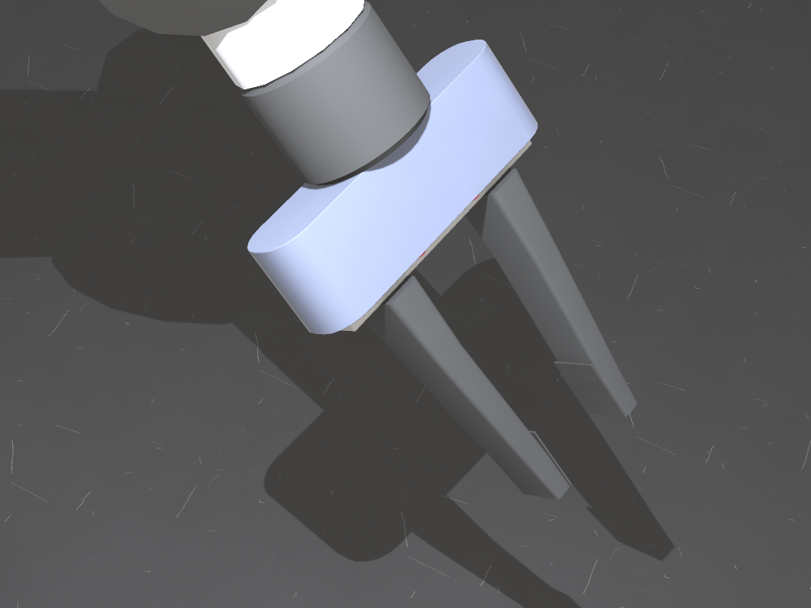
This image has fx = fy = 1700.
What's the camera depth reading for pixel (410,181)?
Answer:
0.639 m
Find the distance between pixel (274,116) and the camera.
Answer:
0.620 m
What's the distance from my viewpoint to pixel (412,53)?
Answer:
1.189 m
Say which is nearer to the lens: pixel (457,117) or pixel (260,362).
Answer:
pixel (457,117)
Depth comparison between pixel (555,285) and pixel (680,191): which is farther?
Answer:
pixel (680,191)
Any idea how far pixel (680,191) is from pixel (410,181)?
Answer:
0.494 m
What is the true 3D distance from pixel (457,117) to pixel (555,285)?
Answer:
0.084 m
